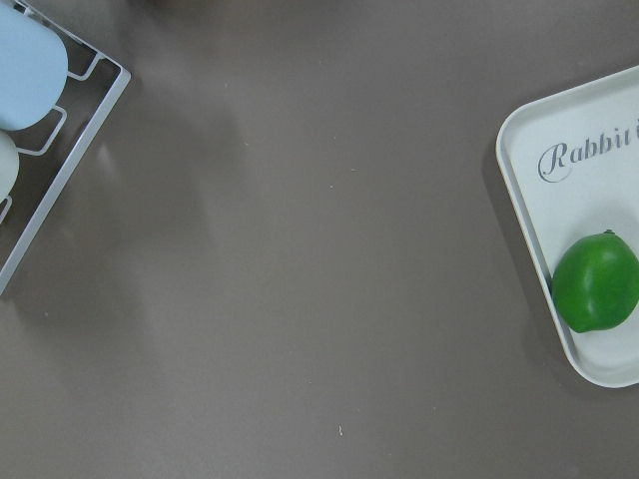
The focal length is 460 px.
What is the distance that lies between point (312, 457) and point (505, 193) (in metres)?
0.259

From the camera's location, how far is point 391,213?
1.210 ft

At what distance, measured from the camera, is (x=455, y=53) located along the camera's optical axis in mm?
366

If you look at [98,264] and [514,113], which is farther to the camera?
[98,264]

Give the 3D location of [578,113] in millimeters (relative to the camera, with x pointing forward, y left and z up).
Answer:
(356, -199, 99)

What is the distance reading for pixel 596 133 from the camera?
35.4 centimetres

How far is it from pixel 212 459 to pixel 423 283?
22.3 cm

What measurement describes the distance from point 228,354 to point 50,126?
244mm

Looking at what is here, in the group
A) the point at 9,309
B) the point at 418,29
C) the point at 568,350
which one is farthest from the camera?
the point at 9,309

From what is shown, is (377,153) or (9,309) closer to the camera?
(377,153)

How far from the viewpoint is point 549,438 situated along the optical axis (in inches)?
13.97

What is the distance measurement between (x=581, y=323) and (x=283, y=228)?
228mm

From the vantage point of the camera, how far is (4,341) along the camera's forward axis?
397 millimetres

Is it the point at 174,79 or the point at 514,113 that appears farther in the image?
the point at 174,79

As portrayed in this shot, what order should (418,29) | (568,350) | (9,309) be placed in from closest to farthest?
(568,350), (418,29), (9,309)

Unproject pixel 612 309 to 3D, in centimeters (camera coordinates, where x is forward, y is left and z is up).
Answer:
(31.1, -19.7, -4.5)

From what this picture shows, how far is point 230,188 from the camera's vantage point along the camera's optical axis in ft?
1.250

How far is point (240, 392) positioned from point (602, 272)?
28.2 cm

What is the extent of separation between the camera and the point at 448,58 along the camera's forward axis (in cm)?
36.7

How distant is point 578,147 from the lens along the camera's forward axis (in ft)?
1.164

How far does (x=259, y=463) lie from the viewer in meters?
0.375

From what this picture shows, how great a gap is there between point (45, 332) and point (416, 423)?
31.7 centimetres

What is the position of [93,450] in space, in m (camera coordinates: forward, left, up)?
(0.387, 0.190, -0.175)
